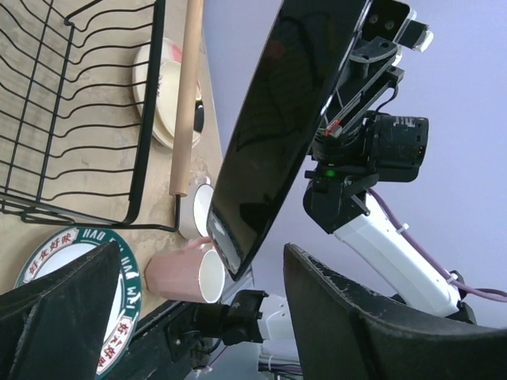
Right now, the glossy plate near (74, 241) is 334 millimeters from the gripper tips.
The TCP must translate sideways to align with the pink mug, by 43 millimeters to the left.
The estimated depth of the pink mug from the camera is 516 millimeters.
